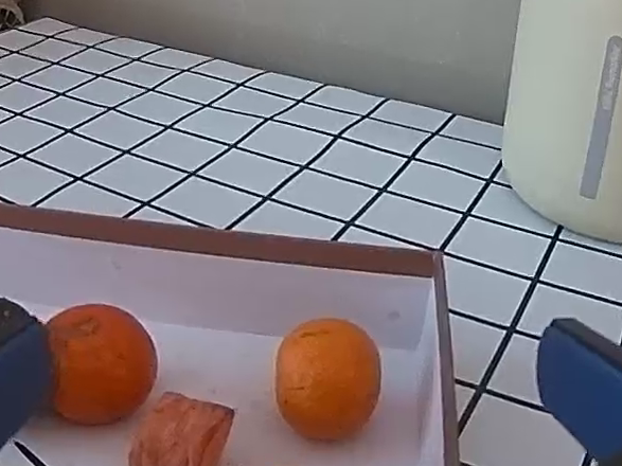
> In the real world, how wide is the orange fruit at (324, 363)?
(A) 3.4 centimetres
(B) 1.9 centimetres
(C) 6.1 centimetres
A
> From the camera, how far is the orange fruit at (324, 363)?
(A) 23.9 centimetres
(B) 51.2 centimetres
A
